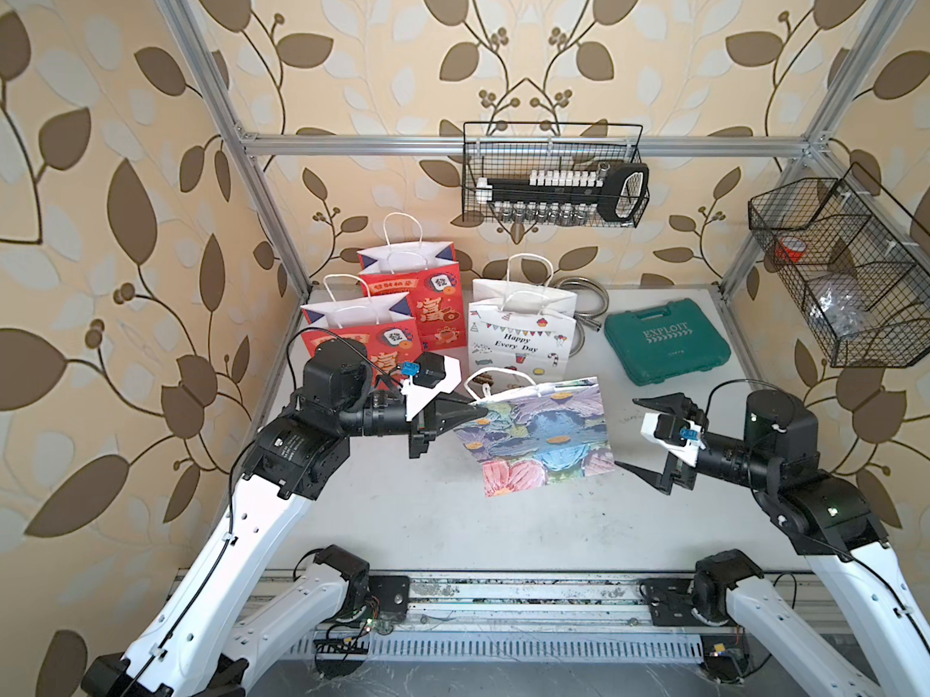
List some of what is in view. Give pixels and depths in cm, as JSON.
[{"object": "black socket set holder", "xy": [612, 192], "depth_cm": 84.9}, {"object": "clear plastic bag", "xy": [844, 311], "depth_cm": 72.0}]
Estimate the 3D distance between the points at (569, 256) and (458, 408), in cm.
74.2
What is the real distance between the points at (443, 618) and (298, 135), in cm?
97.0
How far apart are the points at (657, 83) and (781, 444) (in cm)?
70.4
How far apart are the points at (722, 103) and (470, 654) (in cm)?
110.0
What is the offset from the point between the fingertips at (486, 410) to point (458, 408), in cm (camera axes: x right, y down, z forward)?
-3.4, -0.9, -3.1
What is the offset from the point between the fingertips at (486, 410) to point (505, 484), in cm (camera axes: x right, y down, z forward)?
3.1, 13.7, 11.6
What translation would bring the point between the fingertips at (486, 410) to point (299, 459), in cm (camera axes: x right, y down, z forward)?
-18.9, 2.6, -13.3
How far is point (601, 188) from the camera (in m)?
0.84
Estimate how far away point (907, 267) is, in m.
0.69
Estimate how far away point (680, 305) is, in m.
1.12
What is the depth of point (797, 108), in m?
0.88
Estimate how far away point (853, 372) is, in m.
0.88
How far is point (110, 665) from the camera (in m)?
0.38
